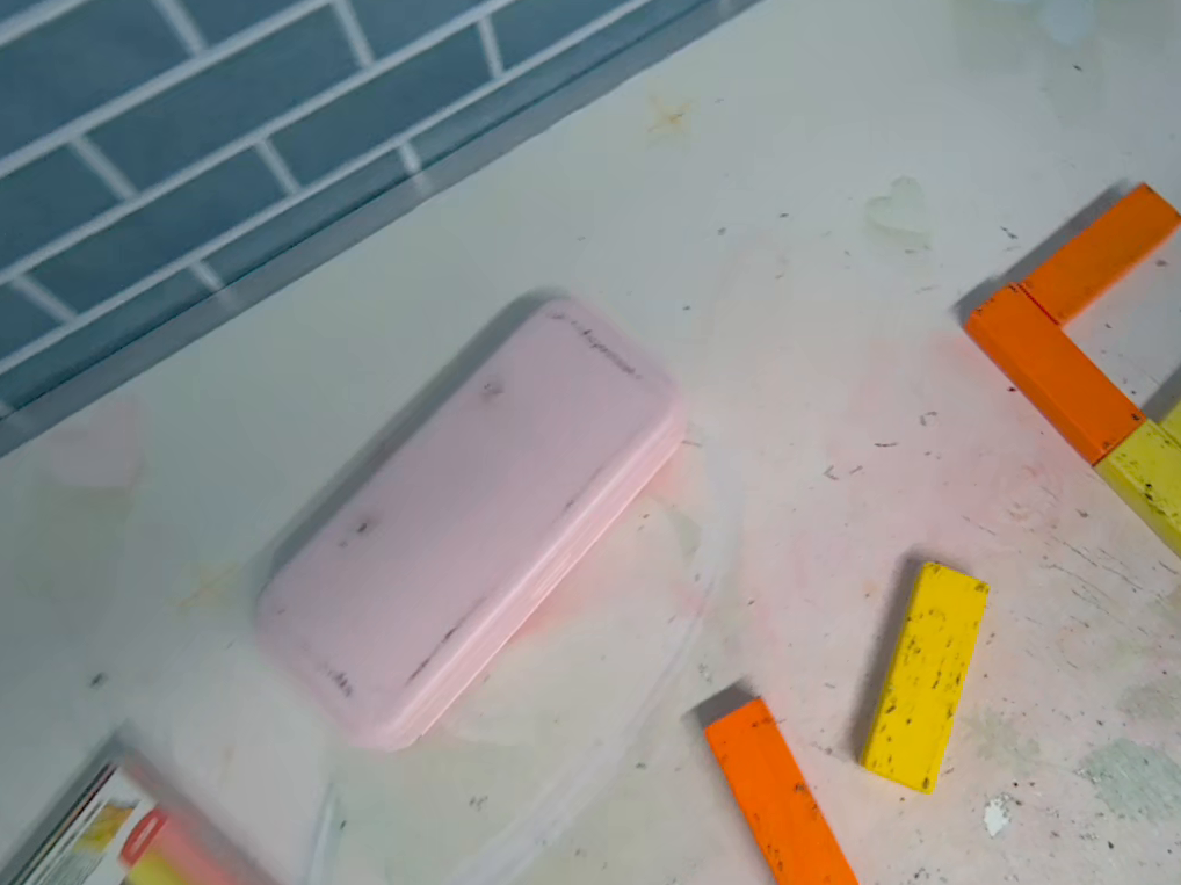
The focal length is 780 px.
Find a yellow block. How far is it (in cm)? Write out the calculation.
Pixel: (908, 740)
Opposite edges: (895, 781), (960, 573)
Apparent span = √((960 − 895)² + (781 − 573)²) = 218 px
Physical span ≈ 8.7 cm
Distance from the camera = focal length × physical span / apparent span = 780 × 8.7 / 218 = 31.1 cm
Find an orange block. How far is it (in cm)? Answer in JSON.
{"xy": [769, 788], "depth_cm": 31.9}
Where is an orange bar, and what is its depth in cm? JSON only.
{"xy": [1140, 223], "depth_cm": 38.7}
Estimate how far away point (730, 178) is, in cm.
41.3
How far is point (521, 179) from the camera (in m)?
0.413
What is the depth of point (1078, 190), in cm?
41.0
